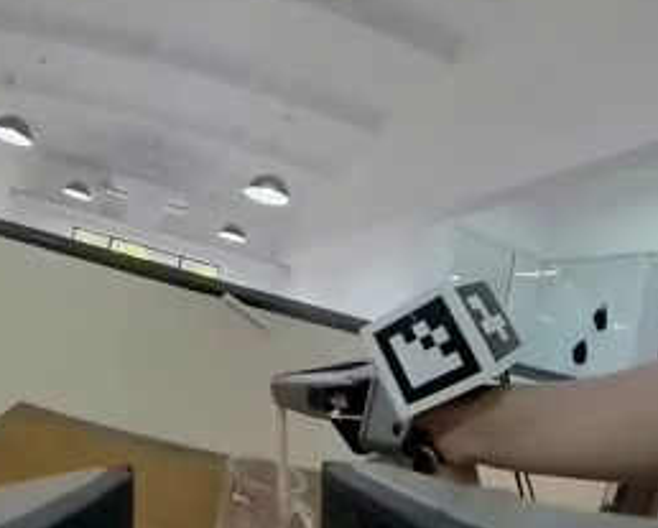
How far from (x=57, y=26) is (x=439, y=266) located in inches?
192.16

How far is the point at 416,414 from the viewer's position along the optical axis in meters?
0.247

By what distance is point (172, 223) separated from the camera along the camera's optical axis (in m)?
6.259

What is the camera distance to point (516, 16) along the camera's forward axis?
9.232 feet

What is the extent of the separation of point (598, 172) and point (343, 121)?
2.988 metres

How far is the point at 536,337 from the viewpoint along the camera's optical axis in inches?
166.33

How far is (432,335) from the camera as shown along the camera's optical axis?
0.235m

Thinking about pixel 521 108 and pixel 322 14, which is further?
pixel 322 14

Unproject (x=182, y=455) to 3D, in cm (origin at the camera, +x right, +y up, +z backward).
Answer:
(-22.2, -30.4, -53.2)

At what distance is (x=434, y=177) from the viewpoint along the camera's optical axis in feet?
12.126

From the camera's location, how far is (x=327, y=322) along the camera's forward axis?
0.691 metres

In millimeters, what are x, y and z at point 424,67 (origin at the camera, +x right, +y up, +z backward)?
(983, 1914, -3625)

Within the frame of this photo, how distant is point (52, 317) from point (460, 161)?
340.3 cm

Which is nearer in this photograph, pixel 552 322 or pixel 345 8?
pixel 345 8

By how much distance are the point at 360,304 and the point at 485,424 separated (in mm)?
4629

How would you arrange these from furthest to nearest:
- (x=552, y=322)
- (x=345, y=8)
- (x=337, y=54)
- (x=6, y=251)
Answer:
1. (x=552, y=322)
2. (x=337, y=54)
3. (x=345, y=8)
4. (x=6, y=251)

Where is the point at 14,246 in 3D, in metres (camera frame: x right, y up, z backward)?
(-0.505, 0.035, -0.494)

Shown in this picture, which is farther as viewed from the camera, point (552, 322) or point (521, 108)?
point (552, 322)

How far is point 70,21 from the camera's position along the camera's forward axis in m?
3.229

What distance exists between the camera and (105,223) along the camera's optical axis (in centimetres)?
596.9

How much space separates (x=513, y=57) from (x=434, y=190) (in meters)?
1.332

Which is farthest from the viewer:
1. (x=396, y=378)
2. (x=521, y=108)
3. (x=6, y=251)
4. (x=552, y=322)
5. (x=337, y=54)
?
(x=552, y=322)

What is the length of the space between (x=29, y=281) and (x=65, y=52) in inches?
186.12
